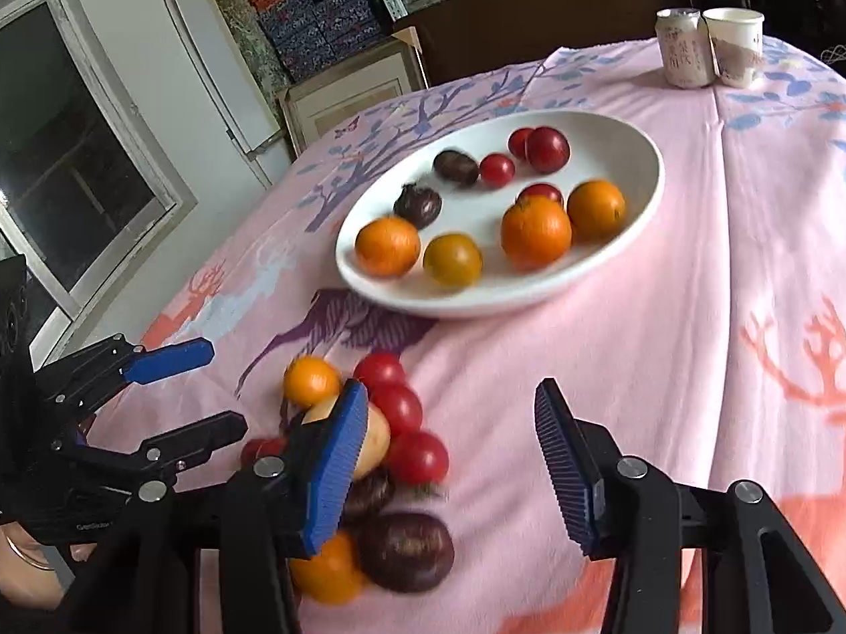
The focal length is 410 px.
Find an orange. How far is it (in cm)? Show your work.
Location: (537, 231)
Edges: (504, 250), (565, 212)
Size in the image = sqrt((565 - 504)^2 + (250 - 212)^2) = 72 px
Actual size: about 4.4 cm
Distance from the camera = focal length * actual size / size in the image = 410 * 4.4 / 72 = 25.1 cm
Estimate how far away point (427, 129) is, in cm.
55.8
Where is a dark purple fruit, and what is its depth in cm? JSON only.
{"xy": [370, 494], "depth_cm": 17.2}
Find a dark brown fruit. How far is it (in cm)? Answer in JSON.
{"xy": [407, 548], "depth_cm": 14.3}
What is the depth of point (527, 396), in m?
0.203
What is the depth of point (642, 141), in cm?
27.6
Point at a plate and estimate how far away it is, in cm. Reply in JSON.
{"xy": [611, 150], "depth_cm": 30.9}
